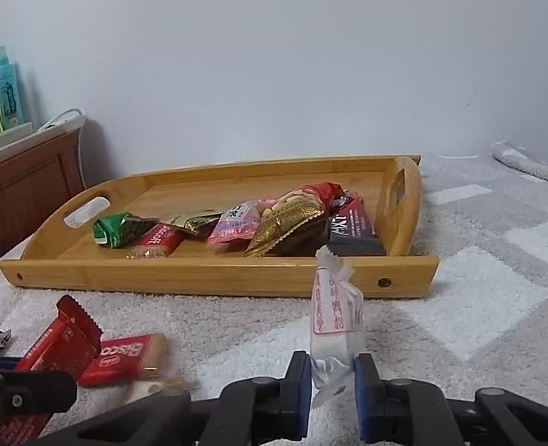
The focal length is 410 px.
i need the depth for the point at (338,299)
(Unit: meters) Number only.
0.158

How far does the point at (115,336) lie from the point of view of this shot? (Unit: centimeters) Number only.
25.9

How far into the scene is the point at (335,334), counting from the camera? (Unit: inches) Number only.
5.7

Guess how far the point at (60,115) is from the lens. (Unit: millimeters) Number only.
710

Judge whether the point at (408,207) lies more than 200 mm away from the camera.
yes

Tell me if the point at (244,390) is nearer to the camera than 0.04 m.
no

